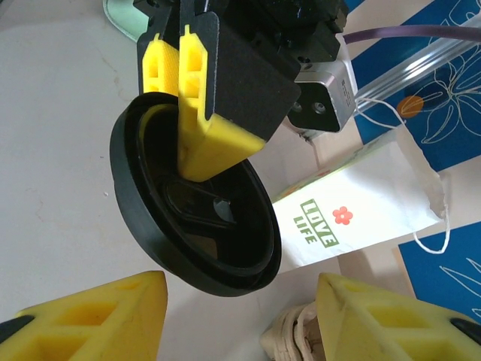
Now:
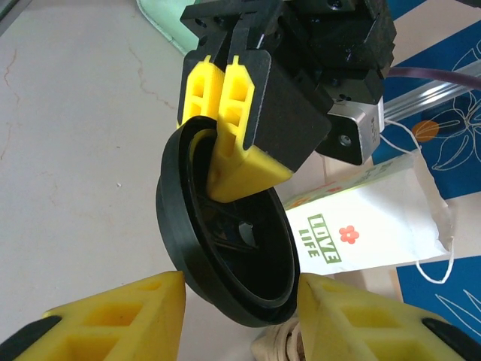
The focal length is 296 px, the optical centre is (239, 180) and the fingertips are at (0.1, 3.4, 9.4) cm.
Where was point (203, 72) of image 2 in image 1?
[155, 51]
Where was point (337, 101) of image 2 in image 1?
[306, 67]
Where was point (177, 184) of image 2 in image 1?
[124, 161]
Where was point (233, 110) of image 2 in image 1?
[191, 83]
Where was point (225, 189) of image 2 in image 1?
[195, 165]
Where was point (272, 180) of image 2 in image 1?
[243, 152]
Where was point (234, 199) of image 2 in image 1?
[208, 177]
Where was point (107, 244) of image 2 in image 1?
[101, 253]
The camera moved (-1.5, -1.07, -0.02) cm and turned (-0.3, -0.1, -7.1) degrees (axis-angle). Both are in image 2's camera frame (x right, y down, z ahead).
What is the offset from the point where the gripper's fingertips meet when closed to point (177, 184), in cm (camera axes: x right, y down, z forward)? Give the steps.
Match in image 1: (124, 161)
Lens distortion: small
Without the rotation = (124, 161) rotated by (0.3, 0.1, 7.1) degrees = (128, 145)
Parallax in x = 128 - 177 = -49 px
Pixels from centre = 128 - 239 = -111 px
Depth = (focal length × move right - pixels from centre × move ahead) / parallax = (296 × (-1.5) - (-111) × (-0.02)) / (-49) = (-444 - 2.22) / (-49) = -446.22 / (-49) = 9.1 cm
Right of the camera = (x - centre x) × depth / focal length = (177 - 239) × 9.1 / 296 = -1.9 cm
Down from the camera = (y - centre y) × depth / focal length = (184 - 180) × 9.1 / 296 = 0.1 cm
Offset = (right, down, depth) - fingertips = (-1.9, 0.1, 9.1) - (0.1, 3.4, 9.4) = (-2.0, -3.3, -0.3) cm
Would the fingertips close on that exact spot? no
